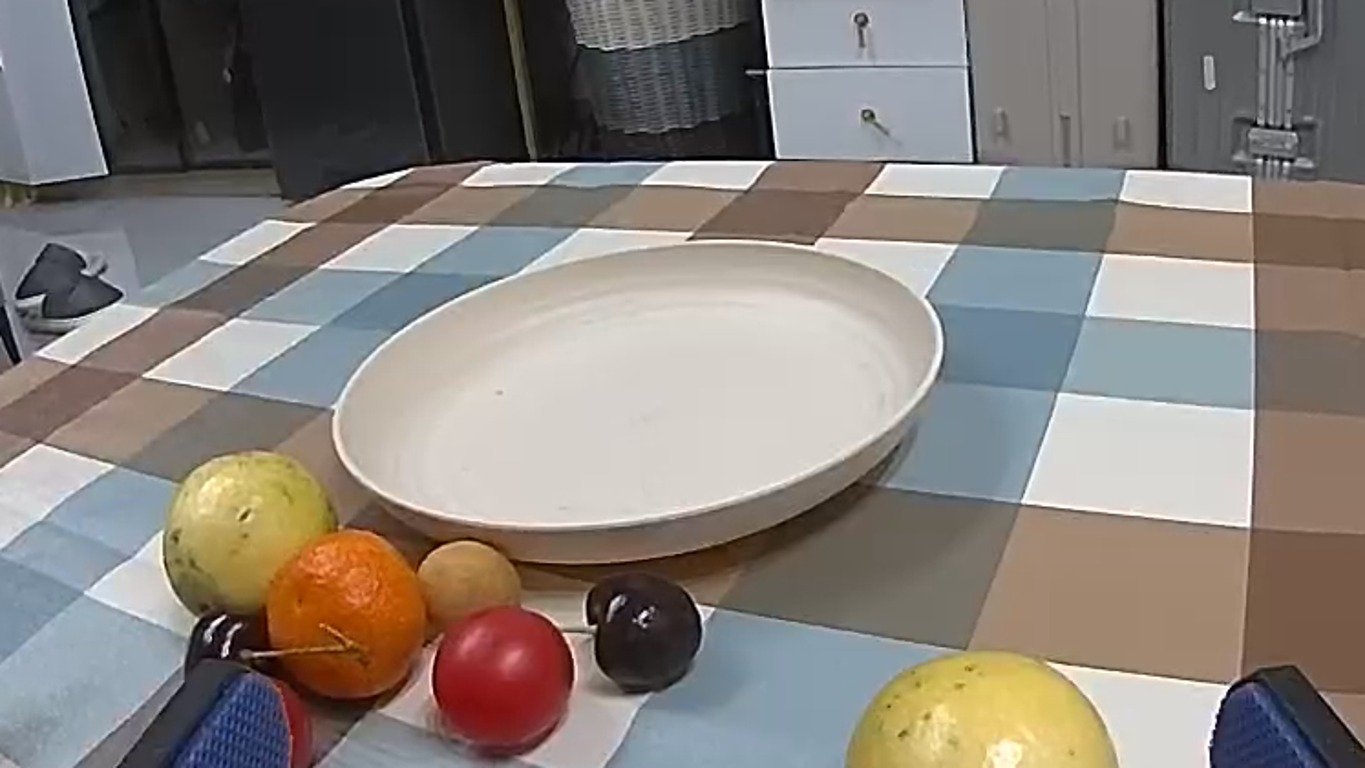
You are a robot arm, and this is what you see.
> When the dark cherry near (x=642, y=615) is the comparison point, does the white plate near (x=653, y=399) sit closer to the camera or farther from it?
farther
> Does the white plate near (x=653, y=399) need to move down or up in the image so that it reaches the dark cherry?
down
> With the white plate near (x=653, y=399) as the destination, does the red tomato near (x=499, y=664) travel closer to the camera or farther from the camera?
farther
> The red tomato near (x=499, y=664) doesn't move. Which direction in the frame, up or down, does the white plate near (x=653, y=399) have to travel to reach it?
down
> Is the red tomato near (x=499, y=664) wider than 1 cm in width? Reply YES or NO.
YES.
